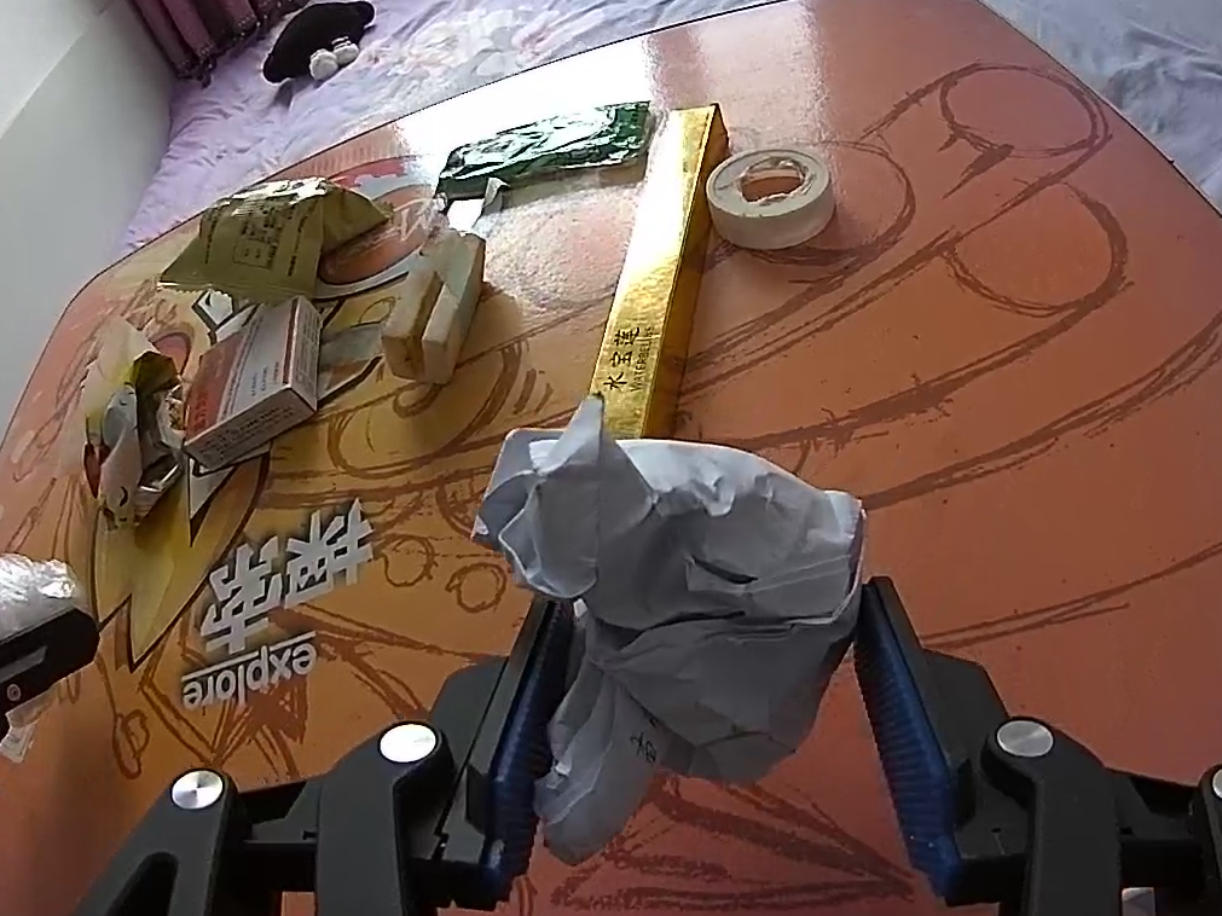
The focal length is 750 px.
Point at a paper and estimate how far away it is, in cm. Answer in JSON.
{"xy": [706, 568], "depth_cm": 9.3}
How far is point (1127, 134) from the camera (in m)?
0.228
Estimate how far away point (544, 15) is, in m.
0.990
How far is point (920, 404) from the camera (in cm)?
17.7
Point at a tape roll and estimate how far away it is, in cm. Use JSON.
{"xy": [772, 197], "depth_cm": 21.7}
